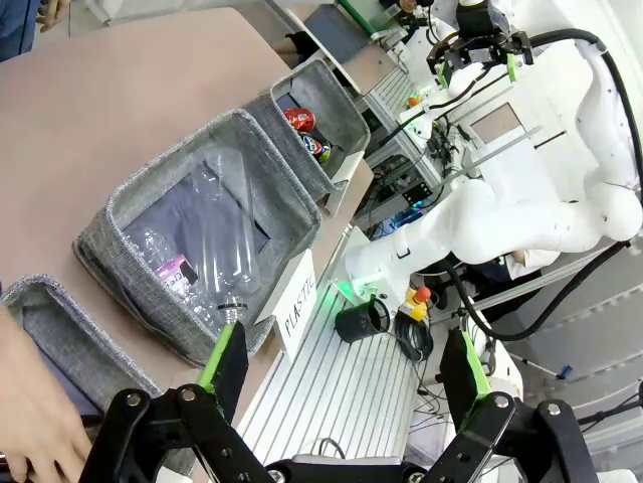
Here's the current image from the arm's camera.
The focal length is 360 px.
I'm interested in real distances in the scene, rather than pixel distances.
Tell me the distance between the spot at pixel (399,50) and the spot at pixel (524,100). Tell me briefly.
That's roughly 1.21m.
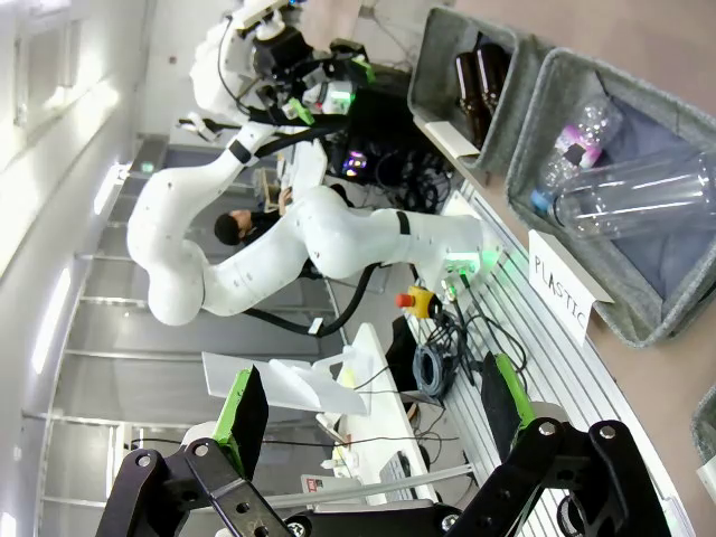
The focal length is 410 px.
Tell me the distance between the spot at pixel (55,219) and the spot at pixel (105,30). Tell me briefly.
That's roughly 1.87m.
